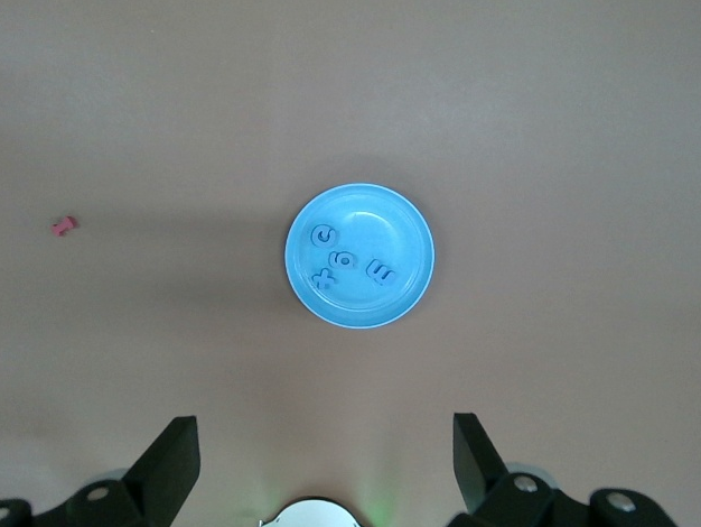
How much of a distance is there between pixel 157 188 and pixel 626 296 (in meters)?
0.668

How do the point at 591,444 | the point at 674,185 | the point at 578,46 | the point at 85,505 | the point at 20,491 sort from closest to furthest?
the point at 85,505 < the point at 578,46 < the point at 674,185 < the point at 591,444 < the point at 20,491

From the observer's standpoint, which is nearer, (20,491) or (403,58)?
(403,58)

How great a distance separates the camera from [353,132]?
22.21 inches

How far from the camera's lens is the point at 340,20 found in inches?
20.98

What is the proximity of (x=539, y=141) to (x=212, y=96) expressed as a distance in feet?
1.403

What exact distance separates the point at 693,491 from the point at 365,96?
78.5 cm

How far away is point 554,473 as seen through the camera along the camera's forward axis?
2.213 ft

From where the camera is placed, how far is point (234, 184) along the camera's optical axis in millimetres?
582

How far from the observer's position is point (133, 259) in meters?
0.609

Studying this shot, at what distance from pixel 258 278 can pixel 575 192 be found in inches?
17.62

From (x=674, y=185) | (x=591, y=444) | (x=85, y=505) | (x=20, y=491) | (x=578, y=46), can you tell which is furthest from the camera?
(x=20, y=491)

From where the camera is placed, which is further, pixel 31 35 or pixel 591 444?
pixel 591 444

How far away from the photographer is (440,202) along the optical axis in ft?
1.909

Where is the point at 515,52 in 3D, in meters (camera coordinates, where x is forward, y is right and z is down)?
(0.536, 0.206, -0.264)

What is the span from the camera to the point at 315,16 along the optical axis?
532 mm

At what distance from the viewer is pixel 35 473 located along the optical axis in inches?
27.40

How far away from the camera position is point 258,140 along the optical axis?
56.8 centimetres

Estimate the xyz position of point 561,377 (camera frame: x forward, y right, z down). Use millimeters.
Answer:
(636, 313, 169)

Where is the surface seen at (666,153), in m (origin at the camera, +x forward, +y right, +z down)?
(0.559, 0.414, -0.145)

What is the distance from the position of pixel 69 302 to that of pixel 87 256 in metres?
0.078

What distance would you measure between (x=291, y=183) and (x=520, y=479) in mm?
516

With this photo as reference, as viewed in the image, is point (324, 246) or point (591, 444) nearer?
point (324, 246)
